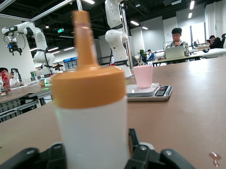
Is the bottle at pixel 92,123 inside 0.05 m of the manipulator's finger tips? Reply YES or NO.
NO
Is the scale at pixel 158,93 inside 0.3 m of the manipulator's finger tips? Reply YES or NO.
NO
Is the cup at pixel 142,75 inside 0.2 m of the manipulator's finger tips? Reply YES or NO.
NO
